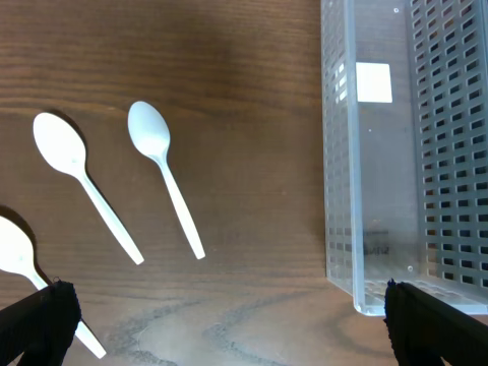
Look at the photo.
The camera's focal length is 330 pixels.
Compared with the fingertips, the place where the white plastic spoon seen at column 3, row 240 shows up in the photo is higher.
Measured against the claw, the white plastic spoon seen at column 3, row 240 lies left.
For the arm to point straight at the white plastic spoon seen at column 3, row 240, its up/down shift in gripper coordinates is 0.104m down.
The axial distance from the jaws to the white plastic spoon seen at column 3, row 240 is 0.172m.
